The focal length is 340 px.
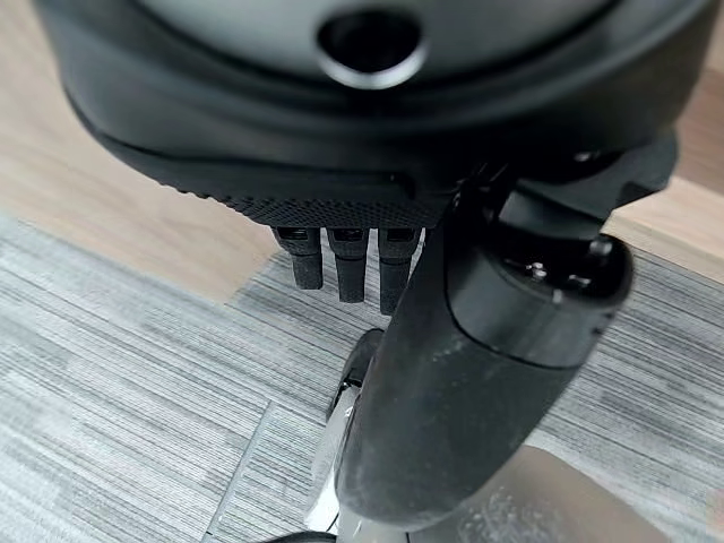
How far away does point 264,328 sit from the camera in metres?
0.58

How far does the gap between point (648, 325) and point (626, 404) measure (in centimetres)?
13.5

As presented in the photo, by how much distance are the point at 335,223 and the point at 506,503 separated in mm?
115

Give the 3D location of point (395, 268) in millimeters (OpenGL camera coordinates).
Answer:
(8, 8, -154)

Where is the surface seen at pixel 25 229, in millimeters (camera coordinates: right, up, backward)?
(-648, 104, -627)

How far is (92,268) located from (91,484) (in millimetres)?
361

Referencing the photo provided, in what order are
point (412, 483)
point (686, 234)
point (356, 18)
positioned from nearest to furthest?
point (356, 18) < point (412, 483) < point (686, 234)

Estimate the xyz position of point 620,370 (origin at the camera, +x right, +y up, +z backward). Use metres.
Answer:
(0.394, -0.137, -0.553)

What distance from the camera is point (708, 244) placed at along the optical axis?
50.8cm

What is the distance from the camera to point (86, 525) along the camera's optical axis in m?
0.54

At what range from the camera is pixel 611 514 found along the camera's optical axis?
127 millimetres

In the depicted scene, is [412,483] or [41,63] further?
[41,63]

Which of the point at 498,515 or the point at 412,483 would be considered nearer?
the point at 412,483

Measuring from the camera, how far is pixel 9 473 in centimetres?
55.8

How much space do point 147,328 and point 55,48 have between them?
0.66 metres

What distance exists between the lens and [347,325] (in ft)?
1.90

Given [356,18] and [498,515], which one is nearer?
[356,18]

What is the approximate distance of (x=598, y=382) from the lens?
55.1cm

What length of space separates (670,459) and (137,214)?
0.79 metres

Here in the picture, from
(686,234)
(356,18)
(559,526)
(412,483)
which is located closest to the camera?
(356,18)

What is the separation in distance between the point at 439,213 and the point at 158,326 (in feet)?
2.13

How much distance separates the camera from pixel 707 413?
53.9 centimetres

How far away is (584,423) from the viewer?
0.54m
